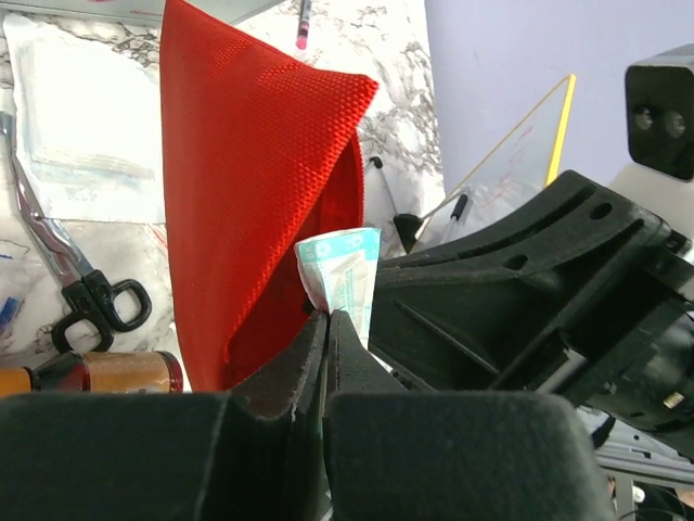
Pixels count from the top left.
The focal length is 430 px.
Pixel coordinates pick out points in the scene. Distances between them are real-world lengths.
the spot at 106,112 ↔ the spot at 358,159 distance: 0.225 meters
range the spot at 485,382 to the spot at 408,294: 0.047 meters
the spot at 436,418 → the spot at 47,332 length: 0.282 meters
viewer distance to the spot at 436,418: 0.032 meters
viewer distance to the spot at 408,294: 0.166 meters
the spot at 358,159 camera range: 0.137 meters
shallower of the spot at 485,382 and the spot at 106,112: The spot at 485,382
